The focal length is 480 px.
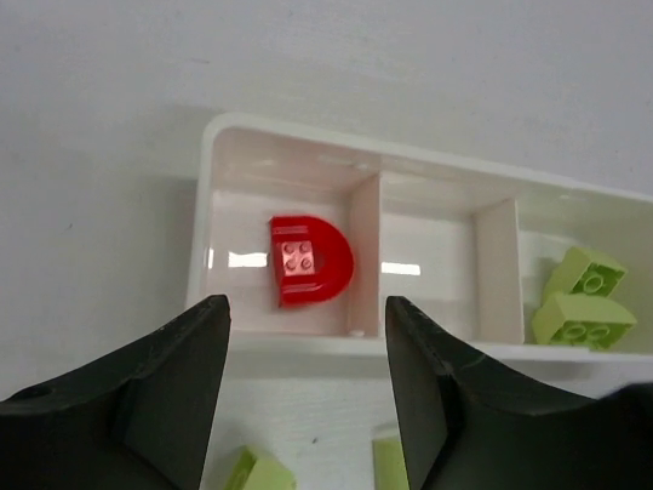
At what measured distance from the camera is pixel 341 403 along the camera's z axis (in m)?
0.255

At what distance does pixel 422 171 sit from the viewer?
0.789ft

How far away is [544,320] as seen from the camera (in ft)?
0.932

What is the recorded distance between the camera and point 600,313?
27.5 cm

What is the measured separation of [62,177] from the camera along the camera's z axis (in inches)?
9.11

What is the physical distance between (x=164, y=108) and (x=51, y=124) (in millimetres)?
55

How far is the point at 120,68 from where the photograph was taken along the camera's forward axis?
252mm

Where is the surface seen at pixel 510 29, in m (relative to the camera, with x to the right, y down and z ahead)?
(0.139, -0.162, 0.357)

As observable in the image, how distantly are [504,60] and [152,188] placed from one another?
26.6 centimetres

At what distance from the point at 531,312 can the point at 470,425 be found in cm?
26.5

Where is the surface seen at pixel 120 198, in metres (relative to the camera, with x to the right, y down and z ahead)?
(-0.103, -0.023, 0.238)

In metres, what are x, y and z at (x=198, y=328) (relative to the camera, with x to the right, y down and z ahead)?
(-0.031, 0.020, 0.115)

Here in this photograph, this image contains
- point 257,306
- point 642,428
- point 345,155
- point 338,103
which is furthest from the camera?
point 338,103

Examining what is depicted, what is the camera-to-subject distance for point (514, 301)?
0.260m

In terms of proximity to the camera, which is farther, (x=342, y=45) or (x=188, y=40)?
(x=342, y=45)

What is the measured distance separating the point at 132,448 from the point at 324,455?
0.188 metres

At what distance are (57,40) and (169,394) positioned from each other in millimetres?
228

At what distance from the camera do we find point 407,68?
1.037ft

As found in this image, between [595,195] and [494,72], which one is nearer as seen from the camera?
[595,195]

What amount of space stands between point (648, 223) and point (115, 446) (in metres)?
0.329

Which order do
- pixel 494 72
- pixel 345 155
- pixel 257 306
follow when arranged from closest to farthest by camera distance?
pixel 345 155 → pixel 257 306 → pixel 494 72

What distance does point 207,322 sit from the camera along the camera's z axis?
124mm
